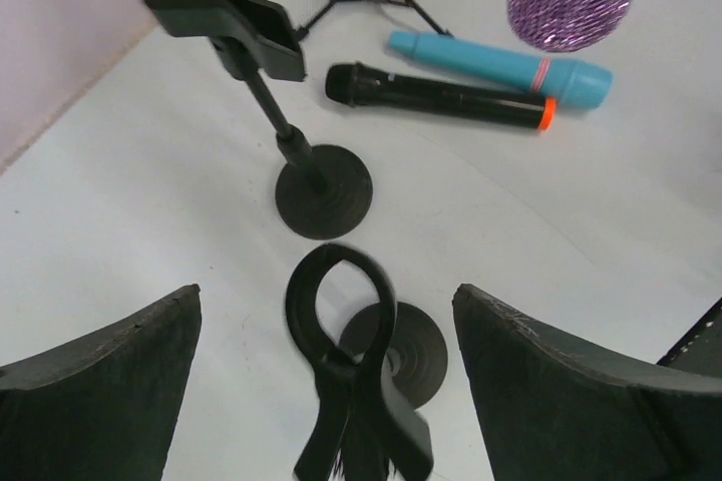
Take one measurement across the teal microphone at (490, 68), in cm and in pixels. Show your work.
True size ≈ 22.4 cm
Edges: (397, 51), (607, 89)
Apparent size = √((607 - 397)² + (89 - 51)²) = 213 px
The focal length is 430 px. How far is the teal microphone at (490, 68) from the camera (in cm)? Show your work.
Depth = focal length · true size / apparent size = 430 · 22.4 / 213 = 45.2 cm
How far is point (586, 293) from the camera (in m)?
0.418
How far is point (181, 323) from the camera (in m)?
0.129
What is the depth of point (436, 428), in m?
0.417
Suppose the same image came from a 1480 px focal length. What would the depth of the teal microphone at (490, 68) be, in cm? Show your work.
Depth = focal length · true size / apparent size = 1480 · 22.4 / 213 = 155.6 cm
